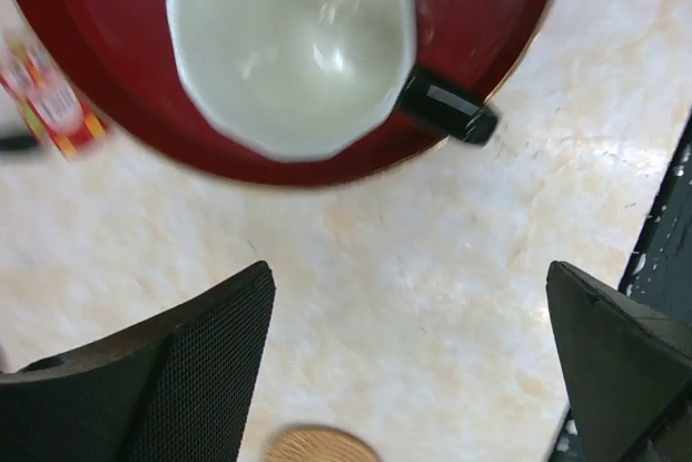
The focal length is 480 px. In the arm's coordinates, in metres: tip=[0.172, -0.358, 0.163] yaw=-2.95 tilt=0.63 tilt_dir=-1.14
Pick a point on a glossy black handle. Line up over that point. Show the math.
Glossy black handle: pixel (445, 106)
Spot straight below the gripper: (449, 182)
Offset right in the picture ≈ 0.007 m
Offset up in the picture ≈ 0.050 m
Picture right, in the arm's axes = (cos(yaw), sin(yaw)) = (cos(-2.95), sin(-2.95)) = (-0.982, -0.190)
Picture up, in the arm's axes = (-sin(yaw), cos(yaw)) = (0.190, -0.982)
Move = offset right × picture right + offset up × picture up = 0.007 × (-0.982, -0.190) + 0.050 × (0.190, -0.982) = (0.003, -0.050) m
Target = tip + move = (0.172, -0.358) + (0.003, -0.050) = (0.175, -0.408) m
Distance to move = √(0.003² + (-0.050)²) = 0.050 m
Already lined up (within 0.02 m)? 0.050 ≥ 0.02, so no
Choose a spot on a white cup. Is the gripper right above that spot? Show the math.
White cup: pixel (292, 13)
Spot straight below the gripper: (449, 182)
Offset right in the picture ≈ -0.044 m
Offset up in the picture ≈ 0.079 m
Picture right, in the arm's axes = (cos(yaw), sin(yaw)) = (cos(-2.95), sin(-2.95)) = (-0.982, -0.190)
Picture up, in the arm's axes = (-sin(yaw), cos(yaw)) = (0.190, -0.982)
Move = offset right × picture right + offset up × picture up = -0.044 × (-0.982, -0.190) + 0.079 × (0.190, -0.982) = (0.058, -0.069) m
Target = tip + move = (0.172, -0.358) + (0.058, -0.069) = (0.230, -0.427) m
Distance to move = √(0.058² + (-0.069)²) = 0.090 m
Lined up (within 0.02 m)? 0.090 ≥ 0.02, so no
